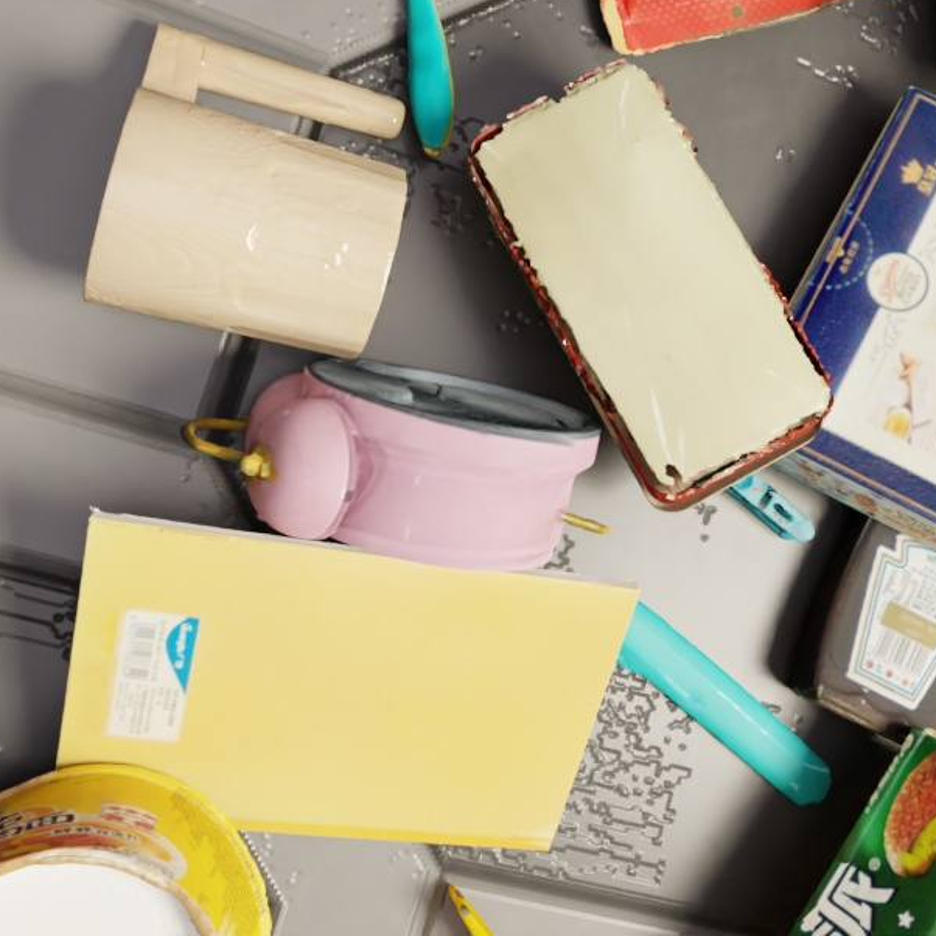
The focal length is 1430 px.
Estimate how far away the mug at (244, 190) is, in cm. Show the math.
Opposite edges: (113, 160), (400, 232)
Real size across the view ≈ 11.7 cm
Apparent size = √((400 − 113)² + (232 − 160)²) = 296 px
Distance = focal length × real size / apparent size = 1430 × 11.7 / 296 = 56.5 cm
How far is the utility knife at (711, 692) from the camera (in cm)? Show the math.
Opposite edges: (626, 630), (827, 791)
Real size across the view ≈ 11.7 cm
Apparent size = √((827 − 626)² + (791 − 630)²) = 258 px
Distance = focal length × real size / apparent size = 1430 × 11.7 / 258 = 64.8 cm
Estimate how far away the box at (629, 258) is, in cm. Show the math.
Opposite edges: (540, 98), (757, 472)
Real size across the view ≈ 17.5 cm
Apparent size = √((757 − 540)² + (472 − 98)²) = 432 px
Distance = focal length × real size / apparent size = 1430 × 17.5 / 432 = 57.9 cm
